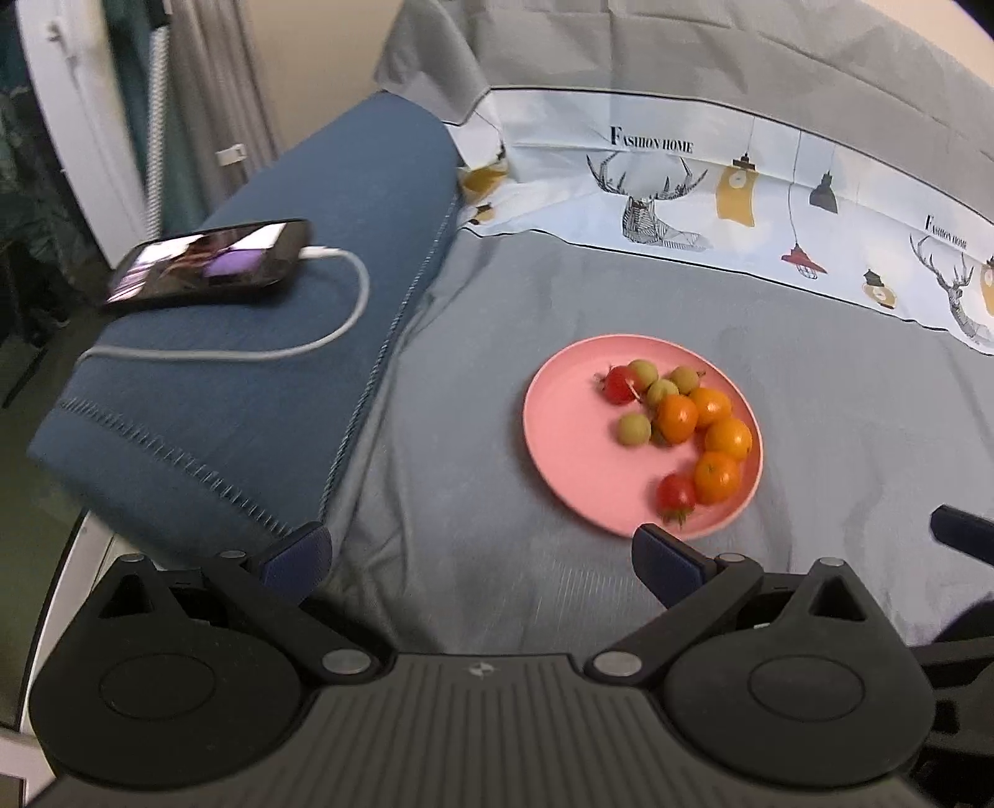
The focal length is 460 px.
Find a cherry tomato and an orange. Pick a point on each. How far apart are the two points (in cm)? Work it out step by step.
Cherry tomato: at (715, 472), depth ≈ 30.1 cm
Orange: at (678, 413), depth ≈ 32.9 cm
Offset across the image ≈ 4.7 cm
Depth offset = 32.9 - 30.1 = 2.8 cm
Distance = sqrt(offset across the image^2 + depth offset^2) = sqrt(4.7^2 + 2.8^2) = 5.5 cm
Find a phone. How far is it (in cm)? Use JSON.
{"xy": [243, 262], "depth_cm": 25.0}
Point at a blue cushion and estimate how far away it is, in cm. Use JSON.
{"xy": [194, 459], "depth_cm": 19.6}
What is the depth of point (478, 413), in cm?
37.1
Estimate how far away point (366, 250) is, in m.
0.34
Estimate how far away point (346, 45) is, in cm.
65.3
